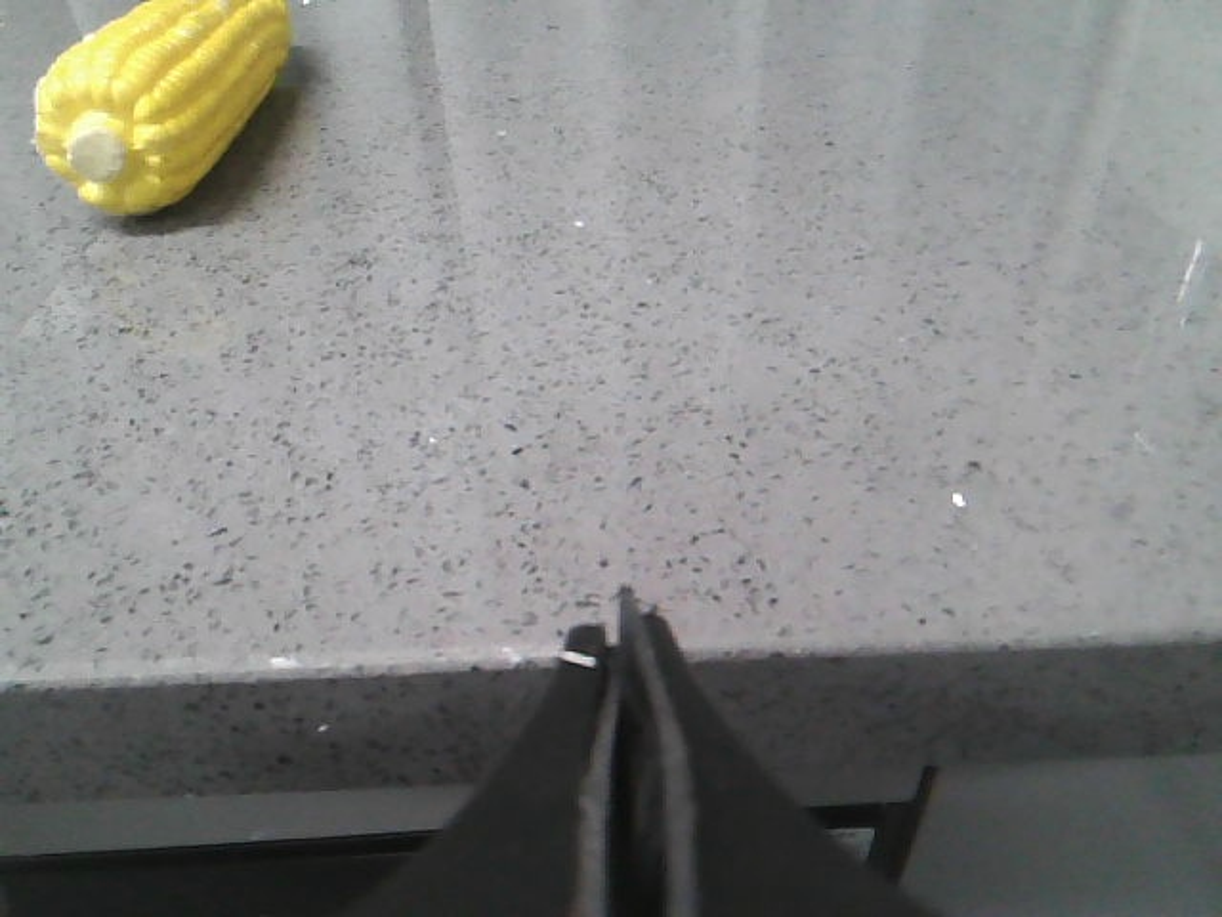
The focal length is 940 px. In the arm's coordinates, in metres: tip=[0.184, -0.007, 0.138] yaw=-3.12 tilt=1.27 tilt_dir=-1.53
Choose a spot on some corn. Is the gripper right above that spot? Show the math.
Corn: at (163, 100)
Where the gripper would land: (644, 846)
Error right in the picture ≈ -0.131 m
Error up in the picture ≈ 0.205 m
Picture right, in the arm's axes = (cos(yaw), sin(yaw)) = (cos(-3.12), sin(-3.12)) = (-1.000, -0.022)
Picture up, in the arm's axes = (-sin(yaw), cos(yaw)) = (0.022, -1.000)
Move = error right × picture right + error up × picture up = -0.131 × (-1.000, -0.022) + 0.205 × (0.022, -1.000) = (0.136, -0.202) m
New position = tip + move = (0.184, -0.007) + (0.136, -0.202) = (0.320, -0.209) m
Length of the move = √(0.136² + (-0.202)²) = 0.244 m
Lined up (within 0.02 m)? 0.244 ≥ 0.02, so no
